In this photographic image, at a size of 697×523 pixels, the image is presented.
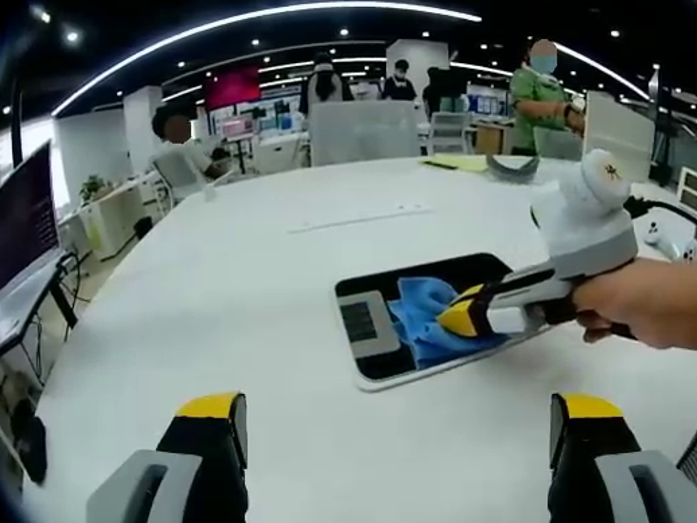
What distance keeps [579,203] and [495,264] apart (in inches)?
9.80

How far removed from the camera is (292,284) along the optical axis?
1.264 feet

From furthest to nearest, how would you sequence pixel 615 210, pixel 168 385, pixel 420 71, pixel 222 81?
pixel 420 71 → pixel 222 81 → pixel 168 385 → pixel 615 210

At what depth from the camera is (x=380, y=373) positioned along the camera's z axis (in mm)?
237

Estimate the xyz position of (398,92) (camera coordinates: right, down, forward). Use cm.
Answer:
(71.0, -271.4, 390.9)

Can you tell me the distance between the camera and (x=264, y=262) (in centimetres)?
45.0

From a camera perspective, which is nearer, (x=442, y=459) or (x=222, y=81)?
(x=442, y=459)

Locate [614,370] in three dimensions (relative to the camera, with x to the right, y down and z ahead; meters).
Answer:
(0.262, 0.110, 0.174)

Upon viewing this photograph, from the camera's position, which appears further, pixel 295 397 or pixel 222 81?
pixel 222 81

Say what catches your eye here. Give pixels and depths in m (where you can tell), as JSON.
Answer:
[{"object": "white counter", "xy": [280, 347], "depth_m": 0.285}, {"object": "mirror", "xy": [389, 347]}]

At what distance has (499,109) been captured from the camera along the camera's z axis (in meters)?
4.887

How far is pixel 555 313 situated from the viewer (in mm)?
163

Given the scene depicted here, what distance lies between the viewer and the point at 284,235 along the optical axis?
1.740 ft

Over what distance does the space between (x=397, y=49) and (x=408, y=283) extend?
6.690 meters

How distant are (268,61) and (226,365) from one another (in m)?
6.948

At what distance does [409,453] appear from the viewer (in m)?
0.171

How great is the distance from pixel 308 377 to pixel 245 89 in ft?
10.158

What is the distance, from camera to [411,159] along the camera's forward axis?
3.524 feet
